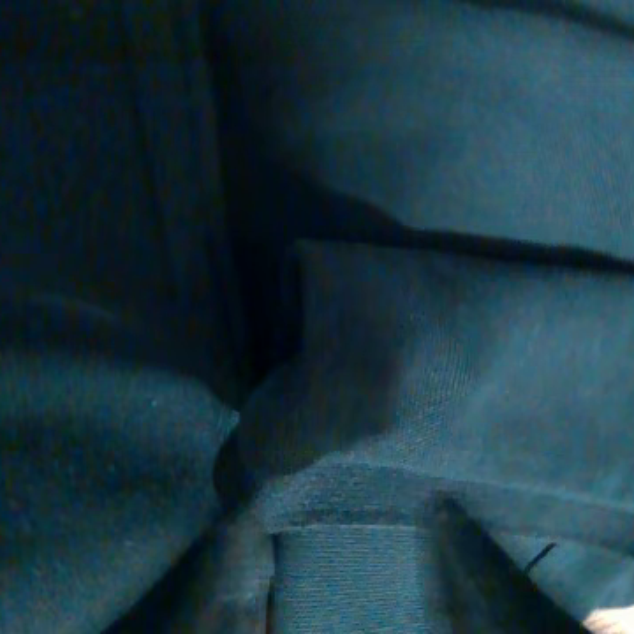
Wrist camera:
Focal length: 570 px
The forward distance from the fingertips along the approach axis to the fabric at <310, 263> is 35 mm.
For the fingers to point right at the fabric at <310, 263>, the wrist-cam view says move up.
